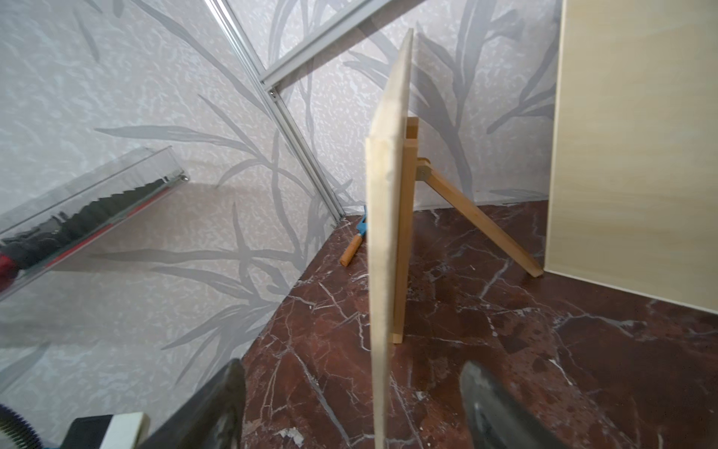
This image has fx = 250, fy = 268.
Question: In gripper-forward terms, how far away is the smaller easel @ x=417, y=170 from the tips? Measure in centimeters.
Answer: 20.3 centimeters

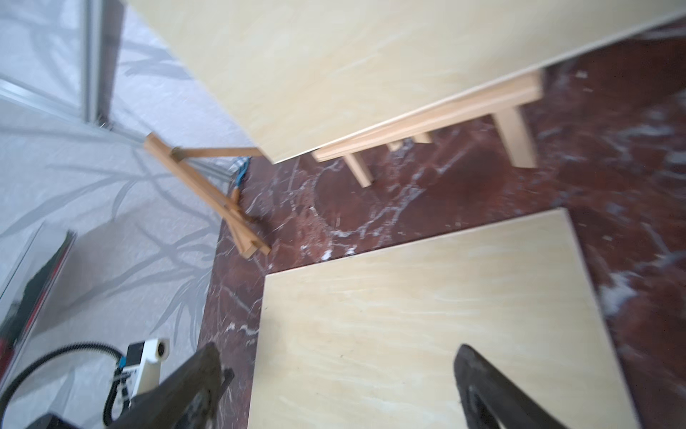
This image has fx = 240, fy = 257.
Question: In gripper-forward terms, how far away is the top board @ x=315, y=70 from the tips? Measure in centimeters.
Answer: 19.7 centimeters

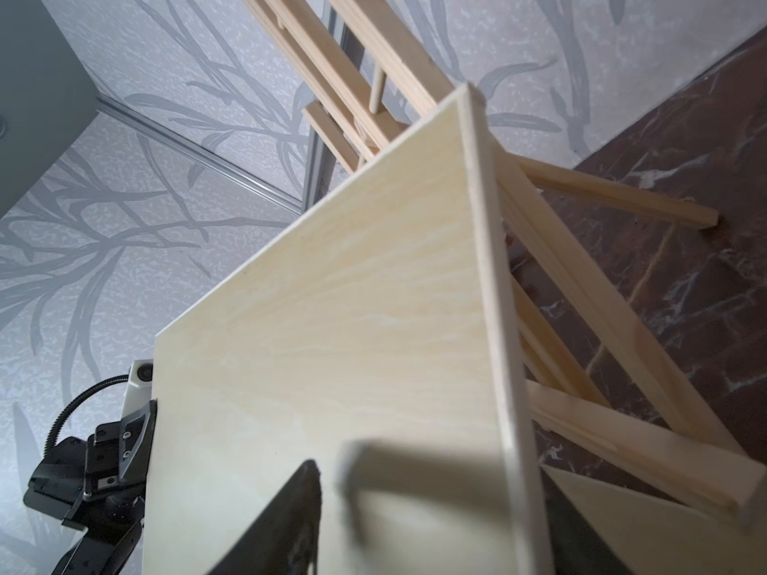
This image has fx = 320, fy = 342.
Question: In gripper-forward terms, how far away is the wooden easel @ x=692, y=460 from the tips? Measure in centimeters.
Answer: 2.6 centimeters

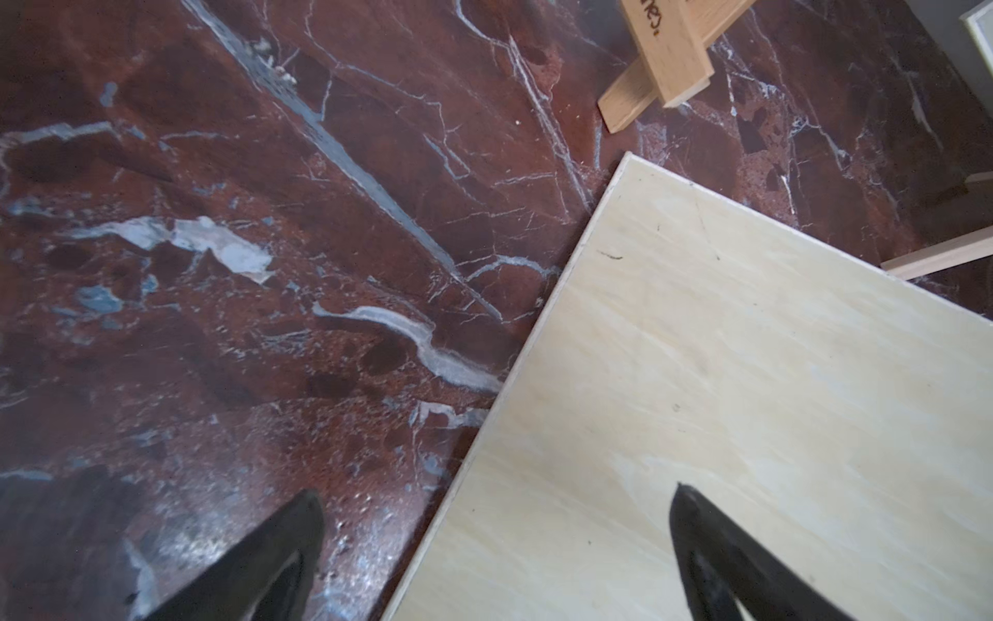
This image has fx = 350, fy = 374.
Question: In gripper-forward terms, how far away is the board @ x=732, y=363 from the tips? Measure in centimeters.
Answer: 9.9 centimeters

